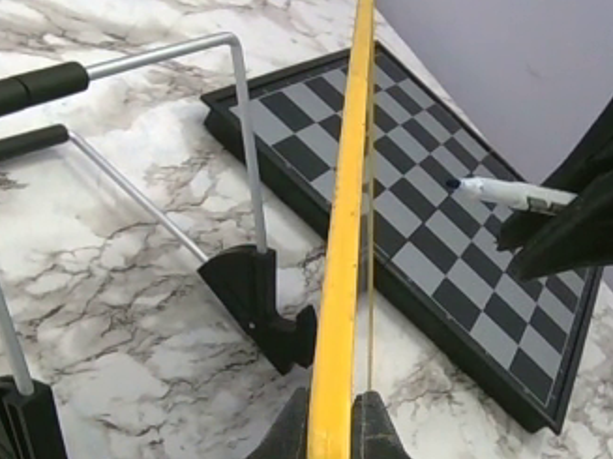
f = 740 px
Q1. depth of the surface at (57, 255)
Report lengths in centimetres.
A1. Roughly 35.4 cm from the viewpoint.

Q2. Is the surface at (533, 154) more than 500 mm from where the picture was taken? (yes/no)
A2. Yes

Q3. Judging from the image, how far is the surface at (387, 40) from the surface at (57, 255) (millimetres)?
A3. Looks like 572 mm.

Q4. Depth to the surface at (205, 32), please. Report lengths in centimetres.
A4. Its depth is about 59.8 cm.

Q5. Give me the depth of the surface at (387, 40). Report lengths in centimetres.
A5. About 84.0 cm from the camera.

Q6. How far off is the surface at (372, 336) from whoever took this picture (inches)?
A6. The surface at (372, 336) sits about 17.3 in away.

